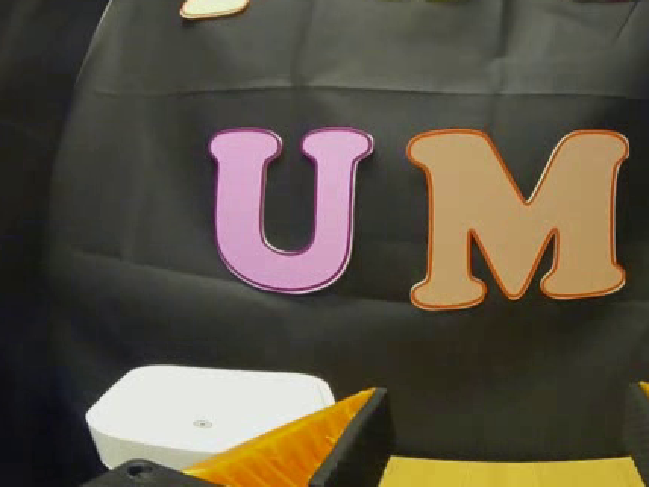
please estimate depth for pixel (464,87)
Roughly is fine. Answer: Around 673 mm.
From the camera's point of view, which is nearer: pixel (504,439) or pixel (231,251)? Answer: Pixel (504,439), I think.
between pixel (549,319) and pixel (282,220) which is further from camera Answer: It would be pixel (282,220).
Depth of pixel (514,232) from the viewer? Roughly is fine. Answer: The camera is 645 mm from pixel (514,232).
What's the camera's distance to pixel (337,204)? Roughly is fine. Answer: Roughly 742 mm from the viewpoint.
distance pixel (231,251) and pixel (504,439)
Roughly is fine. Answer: About 563 mm.
